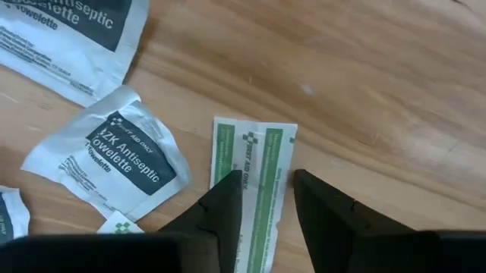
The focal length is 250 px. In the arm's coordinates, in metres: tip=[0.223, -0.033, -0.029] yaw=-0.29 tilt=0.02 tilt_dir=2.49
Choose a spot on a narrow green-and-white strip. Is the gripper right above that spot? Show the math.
Narrow green-and-white strip: at (265, 167)
Where the gripper would land: (272, 179)
Gap right in the image ≈ -0.003 m
Gap up in the image ≈ 0.007 m
Image right, in the arm's axes = (cos(yaw), sin(yaw)) = (cos(-0.29), sin(-0.29)) = (0.958, -0.286)
Image up, in the arm's axes = (-sin(yaw), cos(yaw)) = (0.286, 0.958)
Move = gap right × image right + gap up × image up = -0.003 × (0.958, -0.286) + 0.007 × (0.286, 0.958) = (-0.001, 0.008) m
New position = tip + move = (0.223, -0.033) + (-0.001, 0.008) = (0.222, -0.025) m
Distance to move = √((-0.001)² + 0.008²) = 0.008 m
Lined up (within 0.02 m)? 0.008 < 0.02, so yes
